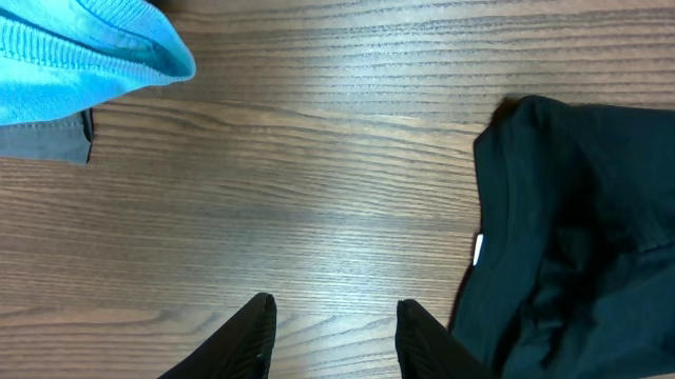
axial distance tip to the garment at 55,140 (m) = 0.126
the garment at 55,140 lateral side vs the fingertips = left
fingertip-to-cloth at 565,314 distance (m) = 0.283
